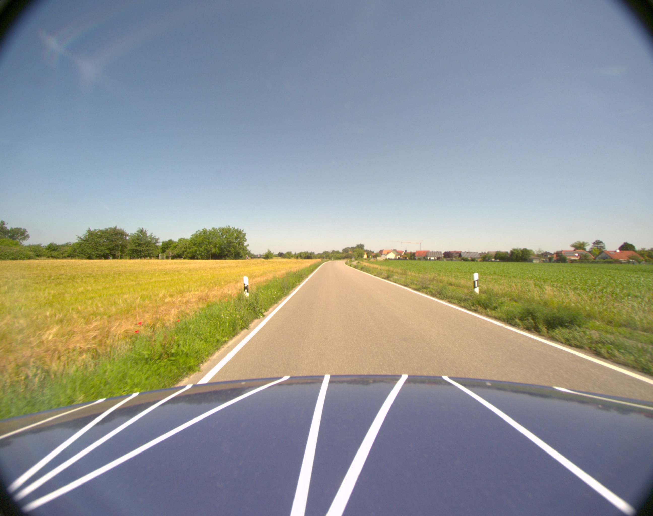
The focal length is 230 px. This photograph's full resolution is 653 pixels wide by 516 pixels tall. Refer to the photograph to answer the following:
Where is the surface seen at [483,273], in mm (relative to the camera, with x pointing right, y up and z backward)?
(24243, -2003, -35675)

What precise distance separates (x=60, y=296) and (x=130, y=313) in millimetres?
6770

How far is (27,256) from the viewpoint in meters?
49.6

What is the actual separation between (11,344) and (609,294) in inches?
1063

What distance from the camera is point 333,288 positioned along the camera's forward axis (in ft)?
41.4

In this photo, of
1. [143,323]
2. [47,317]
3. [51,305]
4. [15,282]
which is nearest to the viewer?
[143,323]

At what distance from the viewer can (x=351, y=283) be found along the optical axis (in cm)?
1443

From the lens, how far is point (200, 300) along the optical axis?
806 cm

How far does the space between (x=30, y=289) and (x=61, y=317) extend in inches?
352

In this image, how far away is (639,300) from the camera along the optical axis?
1289 centimetres

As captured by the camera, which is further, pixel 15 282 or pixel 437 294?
pixel 15 282

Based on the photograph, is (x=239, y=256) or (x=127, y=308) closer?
(x=127, y=308)

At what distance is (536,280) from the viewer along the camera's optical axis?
2445cm

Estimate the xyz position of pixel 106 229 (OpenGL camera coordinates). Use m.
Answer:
(-61.48, 8.59, -63.81)

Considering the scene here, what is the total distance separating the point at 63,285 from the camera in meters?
12.8

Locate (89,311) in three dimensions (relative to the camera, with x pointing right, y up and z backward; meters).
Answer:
(-7.08, -1.51, -6.82)

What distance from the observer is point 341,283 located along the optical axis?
14578 millimetres

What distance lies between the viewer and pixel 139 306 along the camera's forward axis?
24.1 feet

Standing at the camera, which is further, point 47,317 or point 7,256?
point 7,256

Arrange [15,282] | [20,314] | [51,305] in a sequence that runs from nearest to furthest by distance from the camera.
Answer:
[20,314] < [51,305] < [15,282]

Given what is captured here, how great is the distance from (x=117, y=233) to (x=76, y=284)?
65.5 meters

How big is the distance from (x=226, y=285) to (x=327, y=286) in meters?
5.63

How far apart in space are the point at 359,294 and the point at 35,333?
9225 millimetres
